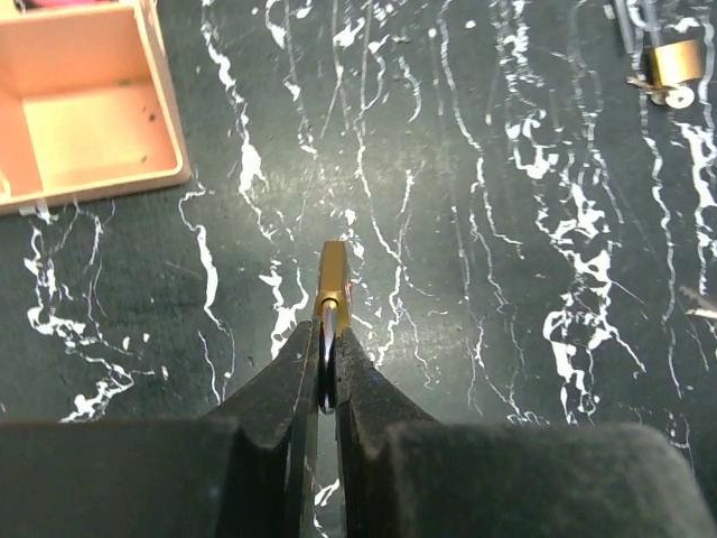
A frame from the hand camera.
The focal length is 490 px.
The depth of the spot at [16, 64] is 8.4 inches.
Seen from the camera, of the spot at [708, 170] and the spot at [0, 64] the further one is the spot at [708, 170].
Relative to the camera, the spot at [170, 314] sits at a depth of 11.2 inches.
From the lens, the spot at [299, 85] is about 11.5 inches away.
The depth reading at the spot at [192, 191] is 11.1 inches.
